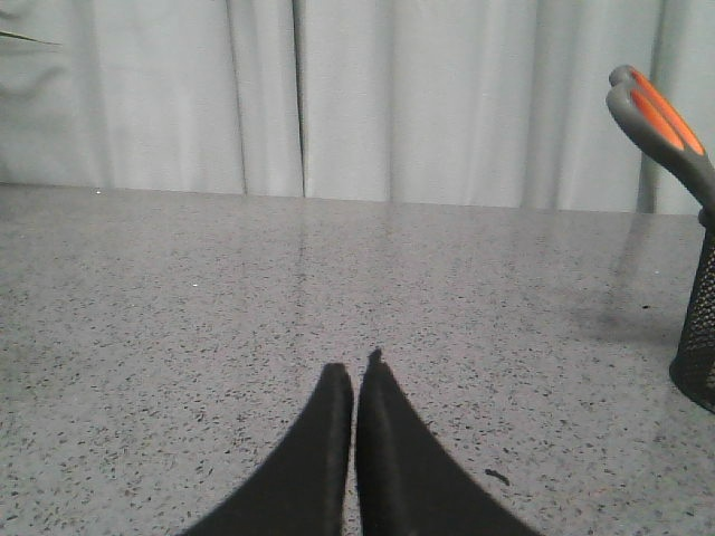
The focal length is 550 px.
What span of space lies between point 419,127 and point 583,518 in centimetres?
50.4

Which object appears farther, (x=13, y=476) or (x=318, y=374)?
(x=318, y=374)

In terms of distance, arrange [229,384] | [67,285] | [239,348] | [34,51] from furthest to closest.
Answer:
[34,51] → [67,285] → [239,348] → [229,384]

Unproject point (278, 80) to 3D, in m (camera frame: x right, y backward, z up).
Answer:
(-0.089, -0.616, 0.184)

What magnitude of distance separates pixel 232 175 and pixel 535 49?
0.373 meters

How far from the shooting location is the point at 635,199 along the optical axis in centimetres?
66.2

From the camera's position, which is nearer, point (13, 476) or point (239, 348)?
point (13, 476)

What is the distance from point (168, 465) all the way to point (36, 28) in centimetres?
57.0

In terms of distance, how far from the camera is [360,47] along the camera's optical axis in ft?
1.984

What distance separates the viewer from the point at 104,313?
1.208 ft

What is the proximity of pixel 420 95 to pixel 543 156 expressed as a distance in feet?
0.538

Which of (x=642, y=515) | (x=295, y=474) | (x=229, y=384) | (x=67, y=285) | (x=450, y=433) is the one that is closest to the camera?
(x=295, y=474)

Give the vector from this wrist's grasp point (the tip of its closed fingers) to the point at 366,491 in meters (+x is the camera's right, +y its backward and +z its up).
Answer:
(0.002, 0.023, -0.009)

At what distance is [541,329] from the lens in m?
0.364

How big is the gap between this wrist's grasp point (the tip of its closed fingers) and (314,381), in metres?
0.188

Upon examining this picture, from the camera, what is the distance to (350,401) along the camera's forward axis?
0.095 m

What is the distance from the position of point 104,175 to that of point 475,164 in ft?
1.470

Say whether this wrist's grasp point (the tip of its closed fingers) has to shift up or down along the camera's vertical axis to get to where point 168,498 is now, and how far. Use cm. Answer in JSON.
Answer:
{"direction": "down", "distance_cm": 6.7}

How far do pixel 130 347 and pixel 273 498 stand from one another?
0.289 m

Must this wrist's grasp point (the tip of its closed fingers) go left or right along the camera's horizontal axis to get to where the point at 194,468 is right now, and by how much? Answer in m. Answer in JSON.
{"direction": "left", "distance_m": 0.069}

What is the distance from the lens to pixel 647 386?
0.306 m

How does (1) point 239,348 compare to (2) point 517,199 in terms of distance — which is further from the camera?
(2) point 517,199

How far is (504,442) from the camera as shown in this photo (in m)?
0.258

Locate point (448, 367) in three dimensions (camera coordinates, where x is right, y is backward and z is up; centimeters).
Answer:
(5.2, -31.7, -7.0)

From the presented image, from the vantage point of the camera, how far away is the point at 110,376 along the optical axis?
0.981 ft

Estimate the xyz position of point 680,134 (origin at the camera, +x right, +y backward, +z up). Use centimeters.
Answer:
(17.5, -30.2, 6.0)

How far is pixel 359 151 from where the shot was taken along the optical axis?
0.645 meters
